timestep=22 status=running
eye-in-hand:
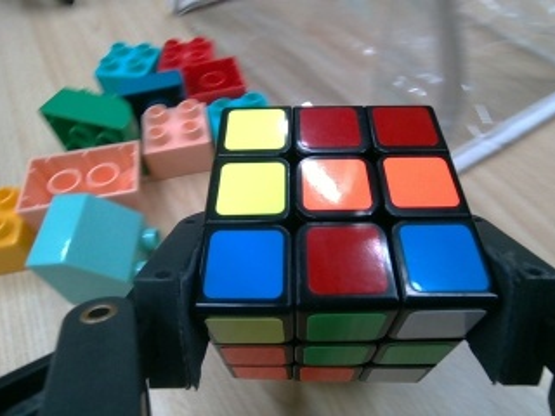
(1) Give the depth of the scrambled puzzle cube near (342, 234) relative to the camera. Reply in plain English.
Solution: The camera is separated from the scrambled puzzle cube near (342, 234) by 7.5 centimeters.
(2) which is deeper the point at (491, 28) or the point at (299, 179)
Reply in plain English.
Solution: Between the point at (491, 28) and the point at (299, 179), the greater distance from the camera belongs to the point at (491, 28).
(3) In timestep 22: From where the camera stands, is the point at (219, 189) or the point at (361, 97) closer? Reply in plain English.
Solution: Of the point at (219, 189) and the point at (361, 97), the camera is closer to the point at (219, 189).
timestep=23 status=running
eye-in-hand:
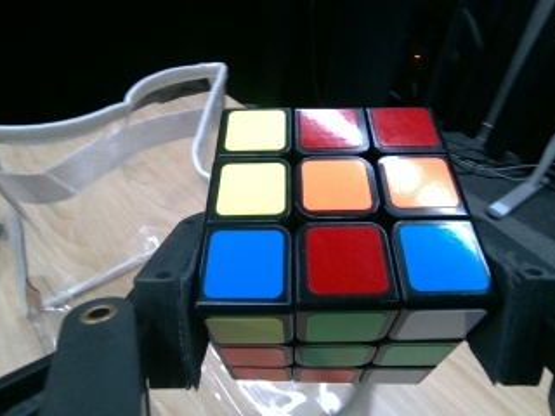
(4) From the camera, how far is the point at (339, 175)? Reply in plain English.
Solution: The point at (339, 175) has a depth from the camera of 8.5 centimeters.
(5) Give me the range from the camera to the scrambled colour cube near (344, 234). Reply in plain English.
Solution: The camera sees the scrambled colour cube near (344, 234) at a depth of 7.7 centimeters.
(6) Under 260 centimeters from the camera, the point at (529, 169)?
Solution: yes
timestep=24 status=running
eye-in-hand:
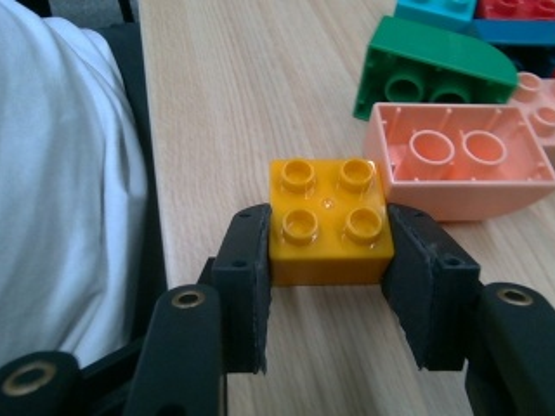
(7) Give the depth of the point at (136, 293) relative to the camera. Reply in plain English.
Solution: Seen from the camera, the point at (136, 293) lies at a depth of 17.2 centimeters.
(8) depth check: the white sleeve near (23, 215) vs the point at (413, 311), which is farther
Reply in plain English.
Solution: Between the white sleeve near (23, 215) and the point at (413, 311), the object deeper in the scene is the white sleeve near (23, 215).
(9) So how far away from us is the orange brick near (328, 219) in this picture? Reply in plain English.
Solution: In camera coordinates, the orange brick near (328, 219) has a depth of 8.5 centimeters.
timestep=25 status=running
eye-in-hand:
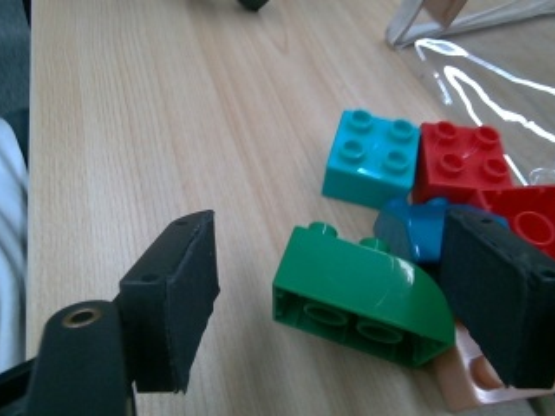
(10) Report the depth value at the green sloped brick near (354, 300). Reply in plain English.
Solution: The z-distance from the camera to the green sloped brick near (354, 300) is 9.7 centimeters.
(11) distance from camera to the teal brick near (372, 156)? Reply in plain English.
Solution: The picture puts the teal brick near (372, 156) at a depth of 13.8 centimeters.
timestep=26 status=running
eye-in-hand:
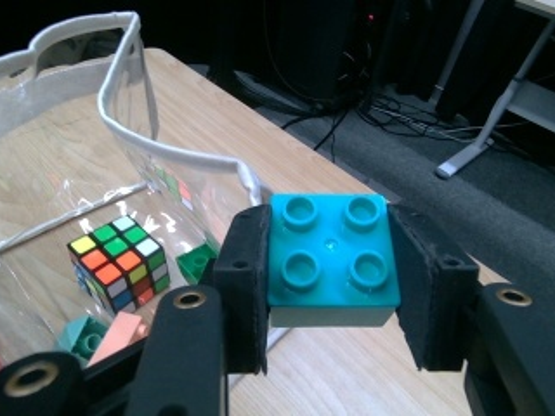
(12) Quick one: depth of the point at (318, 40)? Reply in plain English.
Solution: The point at (318, 40) has a depth from the camera of 157.2 centimeters.
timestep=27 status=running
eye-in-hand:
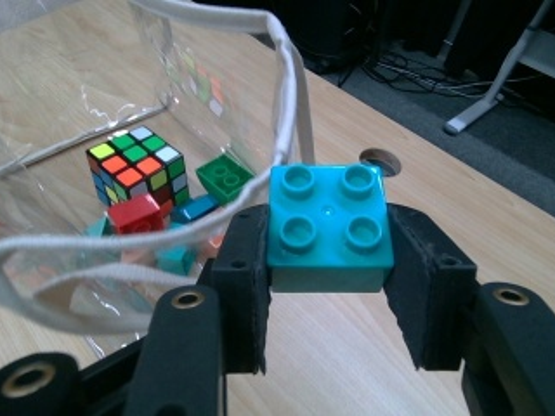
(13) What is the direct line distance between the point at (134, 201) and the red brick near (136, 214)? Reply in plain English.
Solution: The actual distance between the point at (134, 201) and the red brick near (136, 214) is close to 1.1 centimeters.
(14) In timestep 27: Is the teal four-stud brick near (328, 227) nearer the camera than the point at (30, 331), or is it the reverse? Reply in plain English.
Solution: Comparing how far the teal four-stud brick near (328, 227) and the point at (30, 331) are from the camera, the nearer is the teal four-stud brick near (328, 227).
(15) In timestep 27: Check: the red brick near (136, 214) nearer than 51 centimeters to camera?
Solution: yes
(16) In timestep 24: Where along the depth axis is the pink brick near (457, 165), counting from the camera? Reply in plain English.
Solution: Judging by eye, the pink brick near (457, 165) is 9.5 centimeters from the camera.
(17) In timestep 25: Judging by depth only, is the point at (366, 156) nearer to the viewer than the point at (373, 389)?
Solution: no
